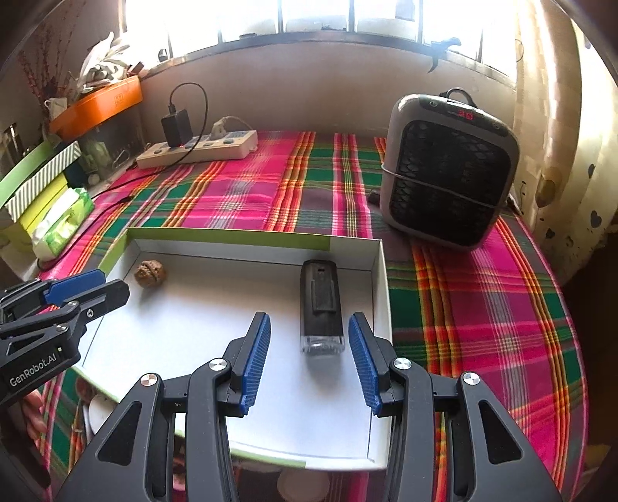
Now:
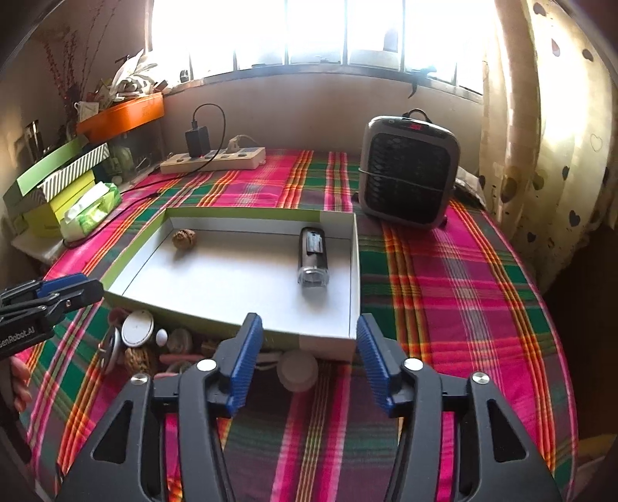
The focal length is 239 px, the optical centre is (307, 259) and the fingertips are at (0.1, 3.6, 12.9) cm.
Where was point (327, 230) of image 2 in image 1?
[339, 261]
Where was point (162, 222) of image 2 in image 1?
[125, 246]
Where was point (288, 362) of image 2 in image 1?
[292, 479]
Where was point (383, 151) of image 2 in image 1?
[420, 146]
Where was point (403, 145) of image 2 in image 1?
[447, 139]
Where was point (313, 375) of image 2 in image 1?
[322, 493]
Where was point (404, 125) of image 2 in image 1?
[451, 111]
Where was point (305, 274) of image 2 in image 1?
[311, 346]
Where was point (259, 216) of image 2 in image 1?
[247, 240]
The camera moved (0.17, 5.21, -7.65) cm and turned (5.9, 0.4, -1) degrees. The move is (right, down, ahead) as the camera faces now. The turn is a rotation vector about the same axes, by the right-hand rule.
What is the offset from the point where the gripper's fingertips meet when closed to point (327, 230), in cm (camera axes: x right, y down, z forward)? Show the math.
In image 1: (339, 261)
Lens distortion: small
Corrected for the turn = (339, 261) rotated by (-5.9, -0.4, 1) degrees = (337, 286)
Parallax in y = 286 - 230 = 56 px
Pixels from centre = 286 - 259 = 27 px
Depth = (focal length * move down - pixels from centre * move ahead) / parallax = (239 * 5.21 - 27 * (-7.65)) / 56 = (1245.19 - (-206.55)) / 56 = 1451.74 / 56 = 25.9 cm
Right of the camera = (x - centre x) * depth / focal length = (327 - 307) * 25.9 / 239 = 2.2 cm
Down from the camera = (y - centre y) * depth / focal length = (230 - 259) * 25.9 / 239 = -3.1 cm
From the fingertips = (right, down, depth) - fingertips = (2.2, -3.1, 25.9) - (0.1, 3.6, 12.9) = (2.1, -6.7, 13.0) cm
Between the fingers? no
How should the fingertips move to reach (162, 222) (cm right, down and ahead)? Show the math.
In image 1: (125, 246)
Lens distortion: too large to triangulate
Depth ≈ 26.3 cm
Right of the camera ≈ -18.6 cm
Down from the camera ≈ -4.7 cm
From the fingertips = (right, down, depth) - fingertips = (-18.6, -4.7, 26.3) - (0.1, 3.6, 12.9) = (-18.7, -8.3, 13.4) cm
Between the fingers? no
